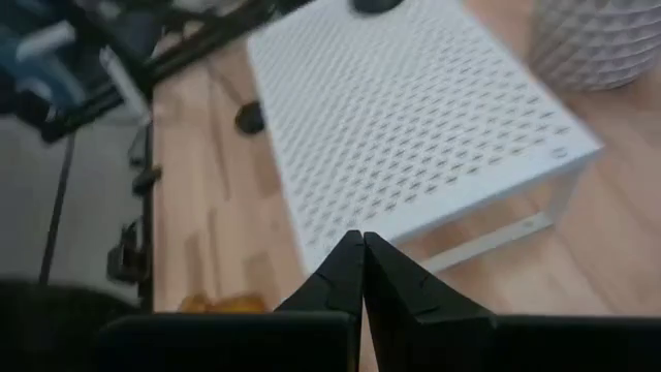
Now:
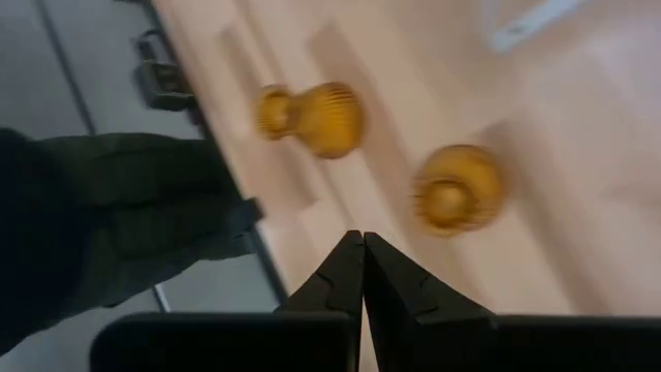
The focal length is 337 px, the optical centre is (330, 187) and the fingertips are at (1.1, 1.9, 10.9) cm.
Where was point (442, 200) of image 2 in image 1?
out of view
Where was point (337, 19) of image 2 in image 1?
[269, 251]
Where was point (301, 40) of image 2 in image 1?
[241, 257]
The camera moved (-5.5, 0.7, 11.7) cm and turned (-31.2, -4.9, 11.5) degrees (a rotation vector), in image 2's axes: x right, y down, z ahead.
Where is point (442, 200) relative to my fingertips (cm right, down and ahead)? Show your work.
In image 1: out of view, so can't triangulate
Depth by eye ≈ 22.0 cm
Right of the camera = (x - centre x) * depth / focal length = (442 - 330) * 22.0 / 337 = 7.3 cm
Down from the camera = (y - centre y) * depth / focal length = (200 - 187) * 22.0 / 337 = 0.8 cm
Offset = (right, down, depth) - fingertips = (7.3, 0.8, 22.0) - (1.1, 1.9, 10.9) = (6.2, -1.1, 11.1) cm
Between the fingers? no
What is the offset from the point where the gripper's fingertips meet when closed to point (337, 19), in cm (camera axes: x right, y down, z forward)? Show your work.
In image 1: (269, 251)
Lens distortion: small
Without the rotation = (269, 251) rotated by (31.2, 4.9, -11.5) degrees = (292, 72)
Shift in y = 72 - 19 = 53 px
Pixels from centre = 72 - 187 = -115 px
Depth = (focal length * move down - pixels from centre * move ahead) / shift = (337 * 0.7 - (-115) * 11.7) / 53 = (235.9 - (-1345.5)) / 53 = 1581.4 / 53 = 29.8 cm
Right of the camera = (x - centre x) * depth / focal length = (337 - 330) * 29.8 / 337 = 0.6 cm
Down from the camera = (y - centre y) * depth / focal length = (19 - 187) * 29.8 / 337 = -14.9 cm
Offset = (right, down, depth) - fingertips = (0.6, -14.9, 29.8) - (1.1, 1.9, 10.9) = (-0.5, -16.8, 18.9) cm
Between the fingers? no
